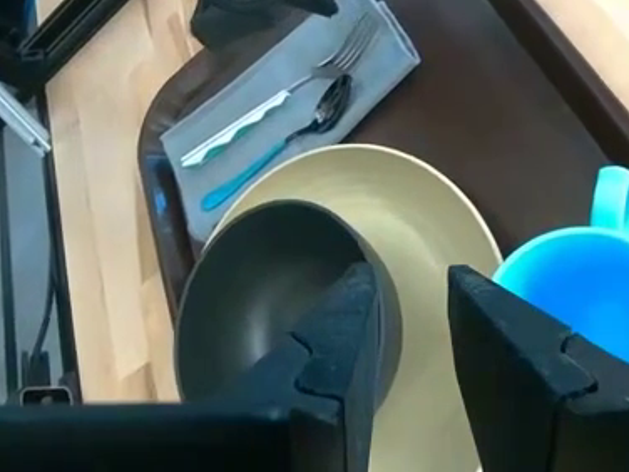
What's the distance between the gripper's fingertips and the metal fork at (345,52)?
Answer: 14.0 in
